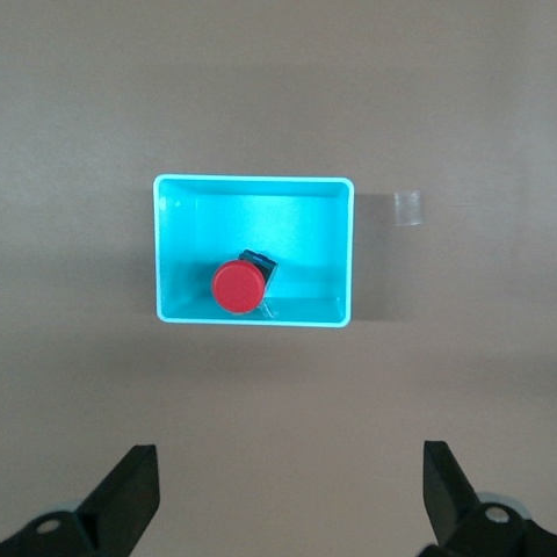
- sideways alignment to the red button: Left 1.9 inches.
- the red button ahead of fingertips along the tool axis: 6.4 inches.
